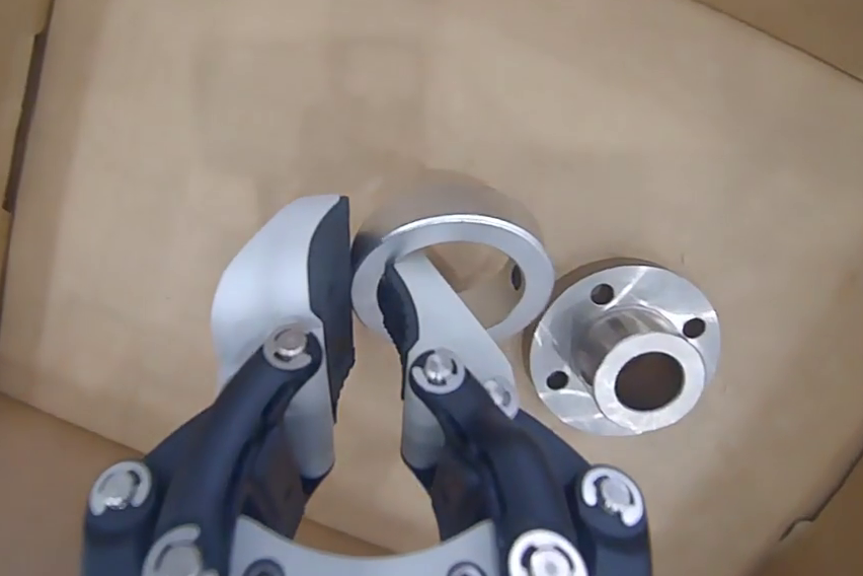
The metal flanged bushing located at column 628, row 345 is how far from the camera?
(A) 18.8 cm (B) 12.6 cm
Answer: (B) 12.6 cm
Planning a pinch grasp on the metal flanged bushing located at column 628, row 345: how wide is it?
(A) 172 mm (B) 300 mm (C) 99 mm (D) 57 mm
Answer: (D) 57 mm
